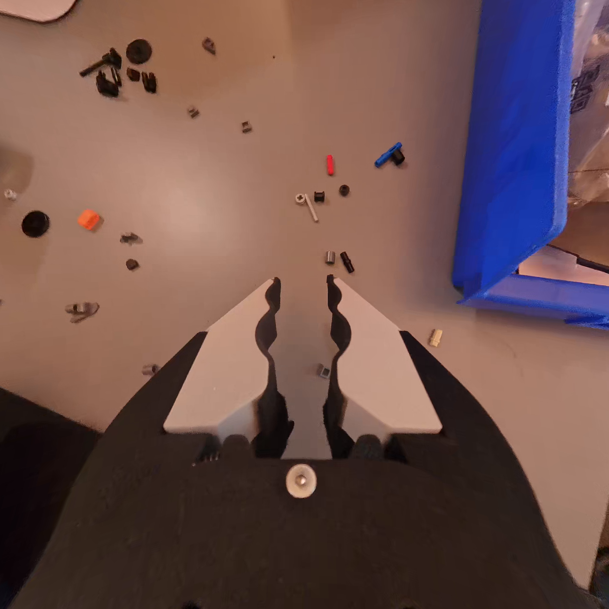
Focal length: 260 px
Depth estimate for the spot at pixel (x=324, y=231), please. roughly 199 millimeters
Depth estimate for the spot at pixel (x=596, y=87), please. roughly 101 millimeters
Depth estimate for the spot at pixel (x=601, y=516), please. roughly 159 millimeters
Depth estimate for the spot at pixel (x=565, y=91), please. roughly 90 millimeters
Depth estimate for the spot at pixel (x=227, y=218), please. roughly 208 millimeters
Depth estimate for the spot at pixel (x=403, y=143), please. roughly 202 millimeters
